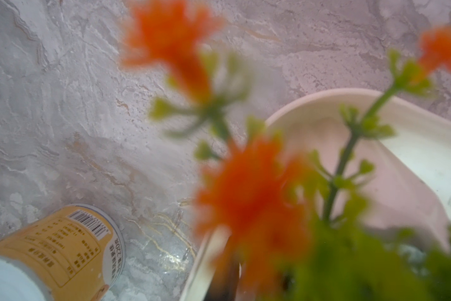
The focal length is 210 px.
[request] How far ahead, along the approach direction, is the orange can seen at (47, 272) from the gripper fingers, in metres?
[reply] about 0.008 m
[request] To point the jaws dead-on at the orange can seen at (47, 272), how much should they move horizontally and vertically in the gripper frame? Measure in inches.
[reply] 4.4 in left and 1.4 in down
